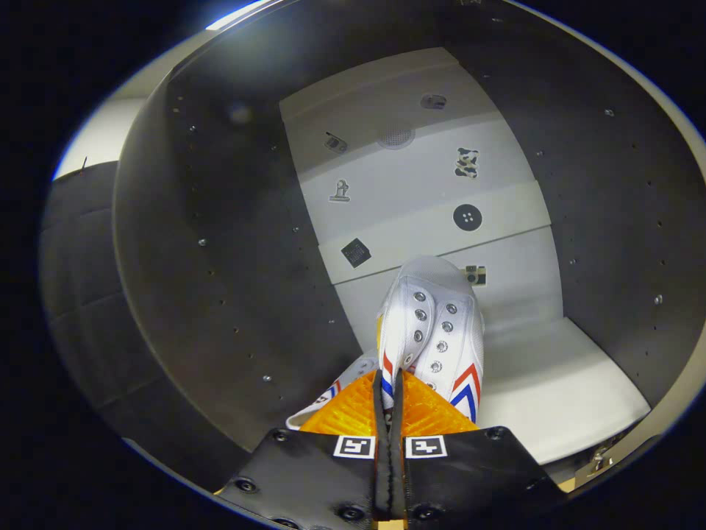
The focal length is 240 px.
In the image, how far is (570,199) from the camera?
0.171 metres

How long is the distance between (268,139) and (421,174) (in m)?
0.255

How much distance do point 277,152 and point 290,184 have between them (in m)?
0.071

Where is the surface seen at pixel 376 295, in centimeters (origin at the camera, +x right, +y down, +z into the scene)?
(3.3, 5.1, 35.0)

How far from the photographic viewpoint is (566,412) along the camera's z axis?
0.109 metres

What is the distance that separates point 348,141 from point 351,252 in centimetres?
20.5

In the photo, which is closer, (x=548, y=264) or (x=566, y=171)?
(x=566, y=171)

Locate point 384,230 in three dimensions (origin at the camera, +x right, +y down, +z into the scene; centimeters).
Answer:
(4.3, -5.7, 33.3)

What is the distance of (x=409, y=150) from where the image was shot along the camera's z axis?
30.7 centimetres

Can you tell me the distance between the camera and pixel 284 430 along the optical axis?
67mm

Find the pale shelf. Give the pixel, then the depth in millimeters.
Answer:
[562, 391], 137 millimeters

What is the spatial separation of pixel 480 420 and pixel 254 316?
25.8 centimetres

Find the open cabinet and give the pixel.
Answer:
[225,279]

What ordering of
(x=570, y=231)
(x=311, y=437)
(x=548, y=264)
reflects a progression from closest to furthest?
(x=311, y=437)
(x=570, y=231)
(x=548, y=264)

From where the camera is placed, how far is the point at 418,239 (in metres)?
0.317

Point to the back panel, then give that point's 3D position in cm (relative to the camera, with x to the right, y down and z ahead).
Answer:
(423, 191), at (9.3, -11.7, 30.7)

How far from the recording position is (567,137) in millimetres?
123

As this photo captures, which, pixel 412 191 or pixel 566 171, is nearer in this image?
pixel 566 171

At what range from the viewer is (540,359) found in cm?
20.3

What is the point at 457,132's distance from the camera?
10.84 inches

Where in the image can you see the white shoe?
[433,327]
